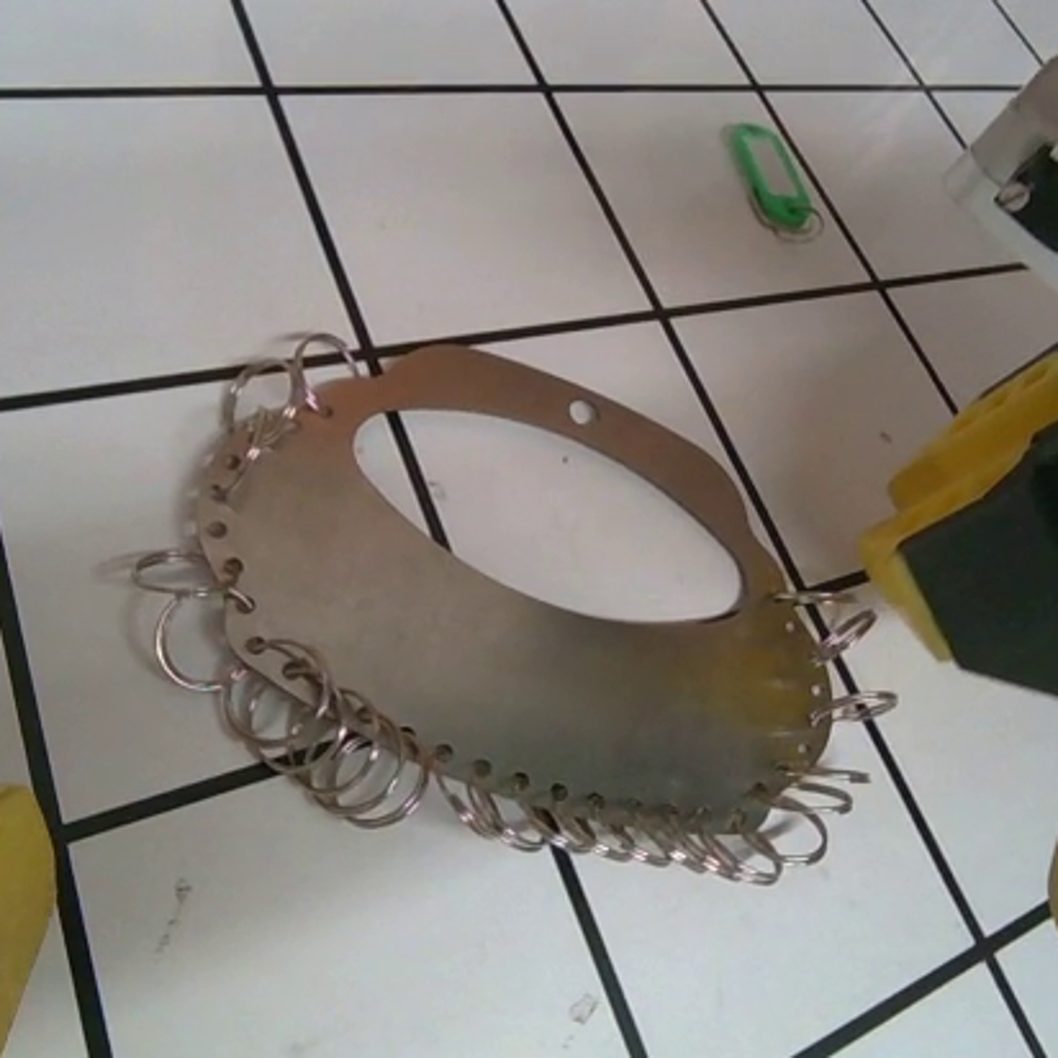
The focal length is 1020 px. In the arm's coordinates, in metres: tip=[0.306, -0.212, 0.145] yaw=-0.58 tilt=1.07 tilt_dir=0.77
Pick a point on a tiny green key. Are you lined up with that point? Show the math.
Tiny green key: pixel (761, 178)
Spot straight below the gripper: (300, 986)
Offset right in the picture ≈ 0.134 m
Offset up in the picture ≈ 0.272 m
Picture right, in the arm's axes = (cos(yaw), sin(yaw)) = (cos(-0.58), sin(-0.58)) = (0.836, -0.548)
Picture up, in the arm's axes = (-sin(yaw), cos(yaw)) = (0.548, 0.836)
Move = offset right × picture right + offset up × picture up = 0.134 × (0.836, -0.548) + 0.272 × (0.548, 0.836) = (0.261, 0.154) m
Goal = tip + move = (0.306, -0.212) + (0.261, 0.154) = (0.567, -0.058) m
Distance to move = √(0.261² + 0.154²) = 0.303 m
Lined up (within 0.02 m)? 0.303 ≥ 0.02, so no
